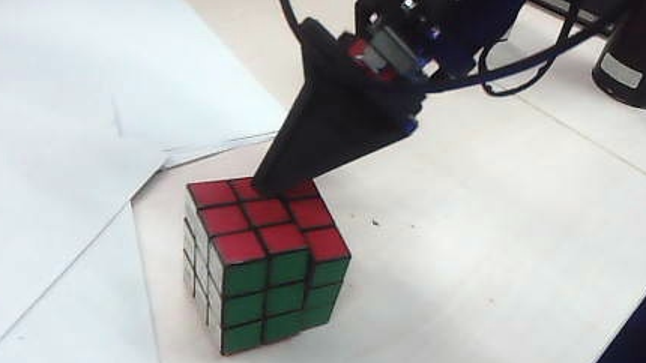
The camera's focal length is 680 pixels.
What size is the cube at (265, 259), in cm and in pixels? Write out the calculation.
True span ≈ 7.3 cm
Endpoints: (257, 189), (276, 341)
Span in the image = √((276 − 257)² + (341 − 189)²) = 153 px
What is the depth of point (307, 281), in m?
0.307
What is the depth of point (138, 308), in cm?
32.2
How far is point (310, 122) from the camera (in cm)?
29.3
